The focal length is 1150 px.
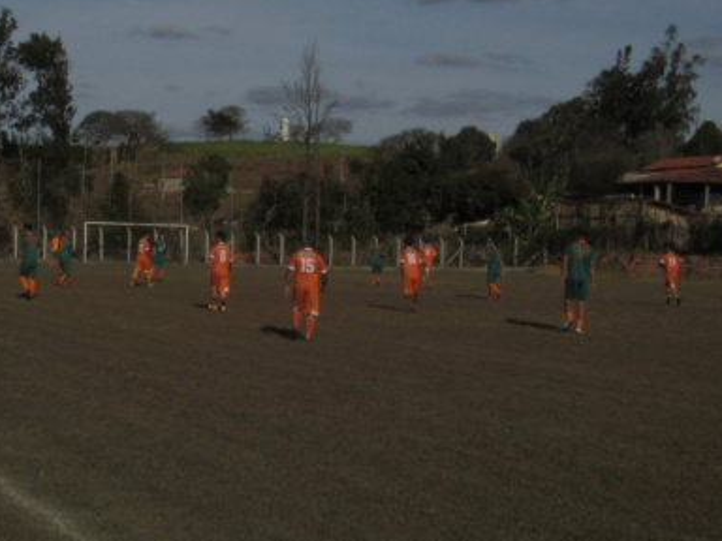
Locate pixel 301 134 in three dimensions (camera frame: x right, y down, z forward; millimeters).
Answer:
(-3683, -8238, 69932)

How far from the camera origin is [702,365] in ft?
52.2

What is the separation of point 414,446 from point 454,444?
34 cm

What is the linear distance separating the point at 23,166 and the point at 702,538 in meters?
63.6

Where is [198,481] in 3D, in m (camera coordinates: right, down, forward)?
(-1.03, 1.34, 7.17)

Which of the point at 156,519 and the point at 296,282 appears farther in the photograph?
the point at 296,282

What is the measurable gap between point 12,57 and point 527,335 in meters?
52.0

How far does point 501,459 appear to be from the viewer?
8421mm

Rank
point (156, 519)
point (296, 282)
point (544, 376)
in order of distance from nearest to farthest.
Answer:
point (156, 519) → point (544, 376) → point (296, 282)

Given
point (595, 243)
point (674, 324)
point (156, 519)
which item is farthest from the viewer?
point (595, 243)

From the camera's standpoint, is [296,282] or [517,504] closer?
[517,504]

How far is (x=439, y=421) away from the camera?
999cm

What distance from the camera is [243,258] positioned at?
69.4m

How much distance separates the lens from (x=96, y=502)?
6.53 m

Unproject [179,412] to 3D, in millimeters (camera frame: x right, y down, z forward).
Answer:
(-1578, 1235, 9828)

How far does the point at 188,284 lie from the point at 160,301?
414 inches

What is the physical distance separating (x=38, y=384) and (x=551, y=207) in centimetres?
6658

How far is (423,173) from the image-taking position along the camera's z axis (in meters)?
78.2

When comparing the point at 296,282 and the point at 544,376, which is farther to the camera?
the point at 296,282

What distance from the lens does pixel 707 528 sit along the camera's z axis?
665 cm

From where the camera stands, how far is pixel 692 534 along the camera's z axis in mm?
6508

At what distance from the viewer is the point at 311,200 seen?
73844 mm

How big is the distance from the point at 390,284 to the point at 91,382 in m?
31.2
